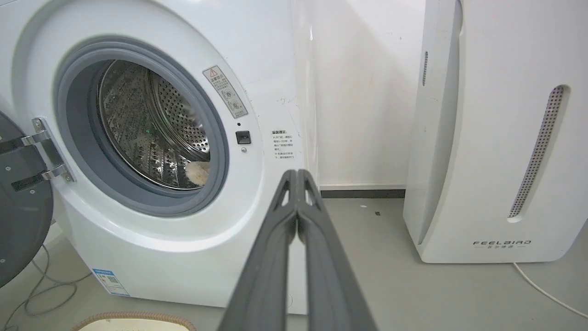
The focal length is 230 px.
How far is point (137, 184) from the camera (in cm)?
53.2
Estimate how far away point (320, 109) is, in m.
0.841
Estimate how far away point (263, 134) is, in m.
0.341
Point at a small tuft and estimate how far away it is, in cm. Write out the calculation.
Location: (198, 171)
Endpoints: (197, 161), (197, 185)
Size in the image = 185 - 161 = 24 px
Real size: about 6.0 cm
Distance = focal length * real size / size in the image = 230 * 6.0 / 24 = 57.5 cm
